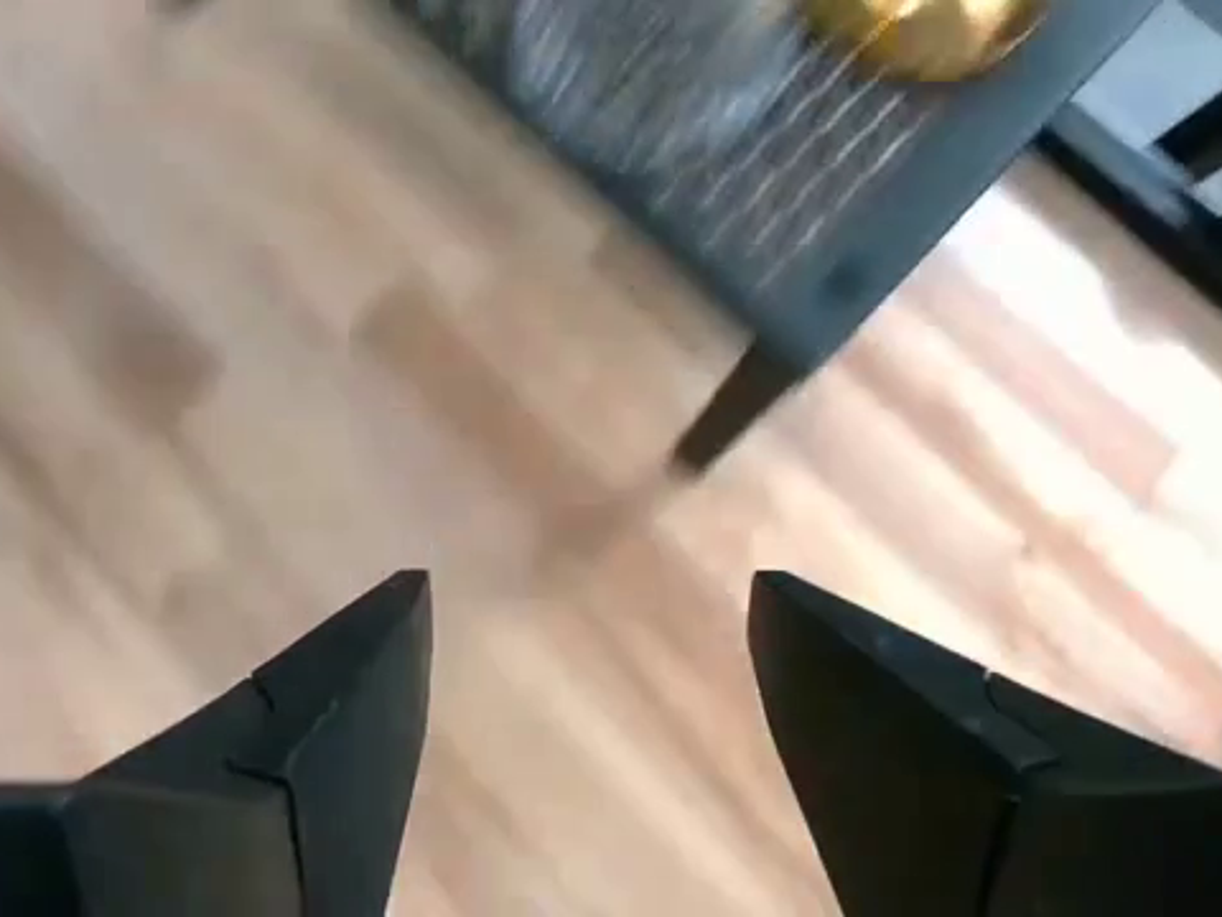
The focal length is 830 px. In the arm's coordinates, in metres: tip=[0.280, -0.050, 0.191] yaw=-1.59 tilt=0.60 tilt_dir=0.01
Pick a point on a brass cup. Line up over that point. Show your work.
Brass cup: pixel (933, 39)
Where the gripper would land: (567, 644)
Offset right in the picture ≈ 0.090 m
Offset up in the picture ≈ 0.146 m
Picture right, in the arm's axes = (cos(yaw), sin(yaw)) = (cos(-1.59), sin(-1.59)) = (-0.019, -1.000)
Picture up, in the arm's axes = (-sin(yaw), cos(yaw)) = (1.000, -0.019)
Move = offset right × picture right + offset up × picture up = 0.090 × (-0.019, -1.000) + 0.146 × (1.000, -0.019) = (0.144, -0.093) m
Goal = tip + move = (0.280, -0.050) + (0.144, -0.093) = (0.424, -0.143) m
Length of the move = √(0.144² + (-0.093)²) = 0.171 m
Lined up before the move (within 0.02 m)? 0.171 ≥ 0.02, so no
